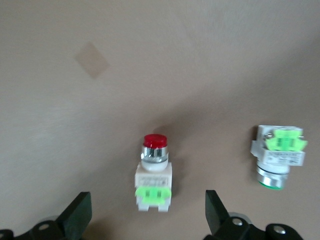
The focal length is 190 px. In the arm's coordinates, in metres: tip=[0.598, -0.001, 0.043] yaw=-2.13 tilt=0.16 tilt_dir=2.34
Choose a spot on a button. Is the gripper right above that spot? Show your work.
Button: at (154, 172)
Where the gripper would land: (152, 177)
Error right in the image ≈ 0.002 m
Error up in the image ≈ 0.004 m
Image right, in the arm's axes = (cos(yaw), sin(yaw)) = (cos(-2.13), sin(-2.13)) = (-0.531, -0.848)
Image up, in the arm's axes = (-sin(yaw), cos(yaw)) = (0.848, -0.531)
Move = error right · image right + error up · image up = 0.002 · (-0.531, -0.848) + 0.004 · (0.848, -0.531) = (0.002, -0.004) m
Target = tip + move = (0.598, -0.001) + (0.002, -0.004) = (0.600, -0.005) m
Length of the move = √(0.002² + (-0.004)²) = 0.004 m
Lined up (within 0.02 m)? 0.004 < 0.02, so yes
